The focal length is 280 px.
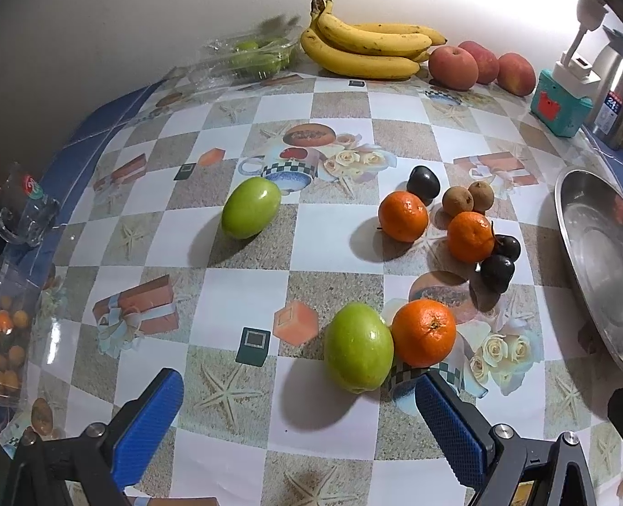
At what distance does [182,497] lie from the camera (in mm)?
119

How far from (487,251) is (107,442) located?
222 millimetres

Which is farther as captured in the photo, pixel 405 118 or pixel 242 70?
pixel 242 70

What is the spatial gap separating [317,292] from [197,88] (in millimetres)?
409

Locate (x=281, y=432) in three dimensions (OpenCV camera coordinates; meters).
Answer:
(-0.017, 0.109, 0.143)

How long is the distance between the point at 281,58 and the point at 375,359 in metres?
0.404

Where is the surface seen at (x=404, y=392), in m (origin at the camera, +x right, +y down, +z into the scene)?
(0.059, 0.084, 0.149)

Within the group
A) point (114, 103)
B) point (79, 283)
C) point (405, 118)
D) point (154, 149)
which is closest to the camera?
point (79, 283)

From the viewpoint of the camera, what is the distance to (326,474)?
5.03 inches

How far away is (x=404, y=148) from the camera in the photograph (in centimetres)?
25.4

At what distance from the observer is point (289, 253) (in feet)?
0.677

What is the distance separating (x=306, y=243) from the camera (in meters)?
0.210

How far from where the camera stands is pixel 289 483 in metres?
0.126

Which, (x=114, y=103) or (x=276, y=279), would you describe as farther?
(x=114, y=103)

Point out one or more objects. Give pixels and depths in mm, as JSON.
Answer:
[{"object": "tabletop", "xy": [247, 282], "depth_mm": 198}, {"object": "worktop", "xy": [338, 442], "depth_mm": 138}]

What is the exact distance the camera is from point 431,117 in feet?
0.907

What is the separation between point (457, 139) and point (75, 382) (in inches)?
17.79

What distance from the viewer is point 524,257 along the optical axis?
7.34 inches
